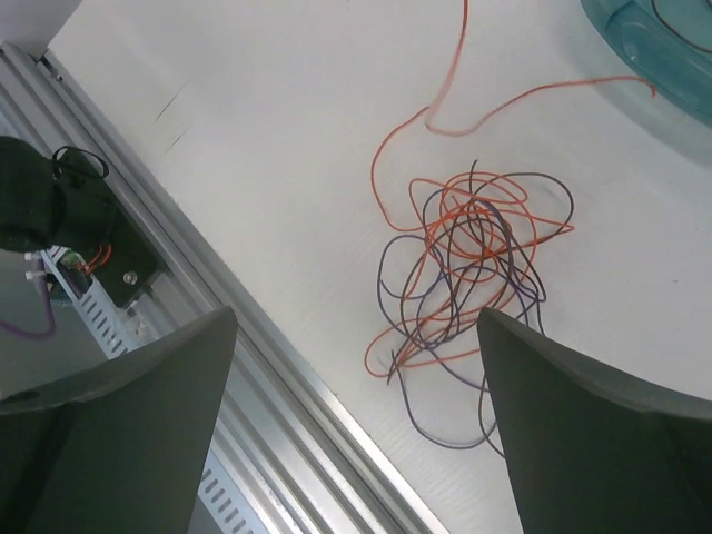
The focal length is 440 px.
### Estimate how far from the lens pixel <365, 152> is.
roughly 40.0 centimeters

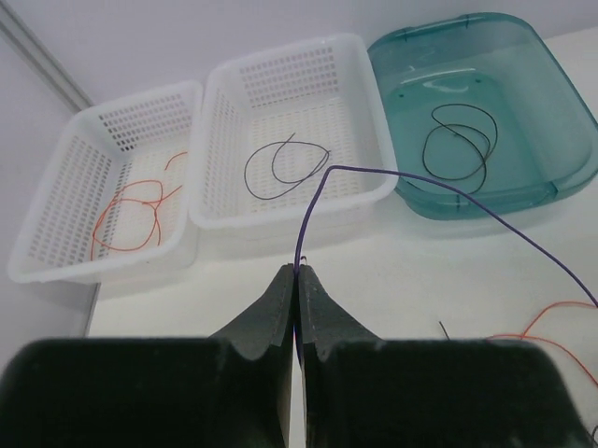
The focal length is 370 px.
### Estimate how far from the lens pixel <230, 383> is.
roughly 3.6 centimeters

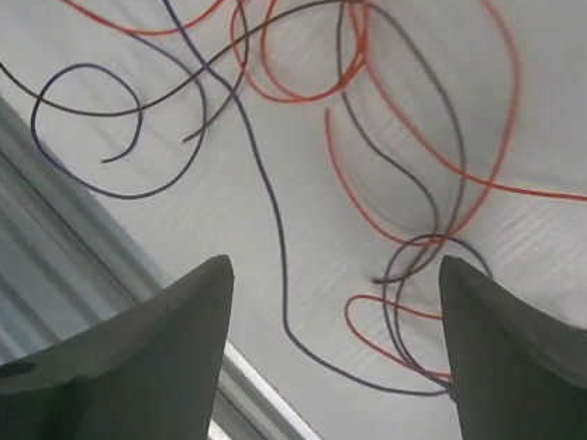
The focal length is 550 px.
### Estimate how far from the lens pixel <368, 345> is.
roughly 27.9 centimeters

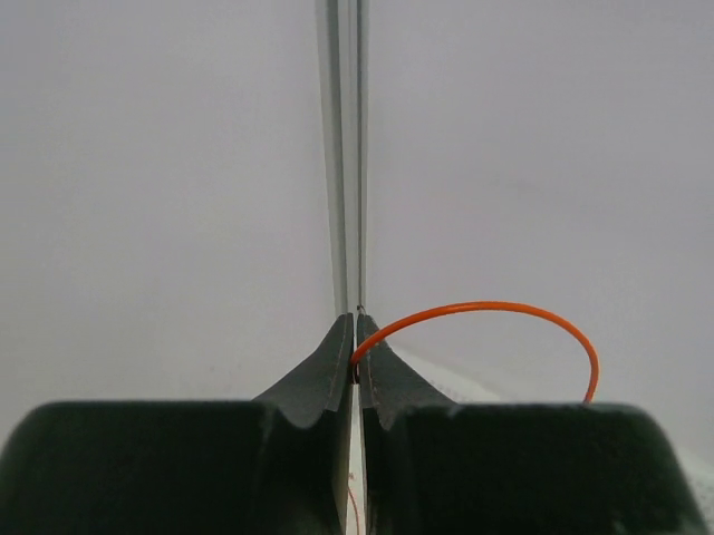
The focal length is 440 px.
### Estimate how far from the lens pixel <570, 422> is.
roughly 3.2 centimeters

